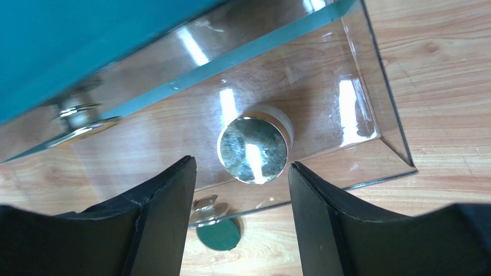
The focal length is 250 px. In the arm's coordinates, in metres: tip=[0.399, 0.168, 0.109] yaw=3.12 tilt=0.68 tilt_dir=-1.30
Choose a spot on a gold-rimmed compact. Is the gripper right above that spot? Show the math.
Gold-rimmed compact: pixel (254, 148)
Going straight down, the gripper lands at: (250, 153)
Gap right in the image ≈ 0.003 m
Gap up in the image ≈ 0.003 m
Image right, in the arm's axes = (cos(yaw), sin(yaw)) = (cos(3.12), sin(3.12)) = (-1.000, 0.022)
Image up, in the arm's axes = (-sin(yaw), cos(yaw)) = (-0.022, -1.000)
Move = gap right × image right + gap up × image up = 0.003 × (-1.000, 0.022) + 0.003 × (-0.022, -1.000) = (-0.003, -0.003) m
New position = tip + move = (0.399, 0.168) + (-0.003, -0.003) = (0.396, 0.165) m
Distance to move = √((-0.003)² + (-0.003)²) = 0.004 m
Lined up (within 0.02 m)? 0.004 < 0.02, so yes
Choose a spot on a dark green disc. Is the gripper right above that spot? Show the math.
Dark green disc: pixel (218, 234)
Going straight down, the gripper lands at: (250, 153)
Gap right in the image ≈ -0.051 m
Gap up in the image ≈ -0.118 m
Image right, in the arm's axes = (cos(yaw), sin(yaw)) = (cos(3.12), sin(3.12)) = (-1.000, 0.022)
Image up, in the arm's axes = (-sin(yaw), cos(yaw)) = (-0.022, -1.000)
Move = gap right × image right + gap up × image up = -0.051 × (-1.000, 0.022) + (-0.118) × (-0.022, -1.000) = (0.054, 0.117) m
New position = tip + move = (0.399, 0.168) + (0.054, 0.117) = (0.453, 0.285) m
Distance to move = √(0.054² + 0.117²) = 0.129 m
Lined up (within 0.02 m)? 0.129 ≥ 0.02, so no
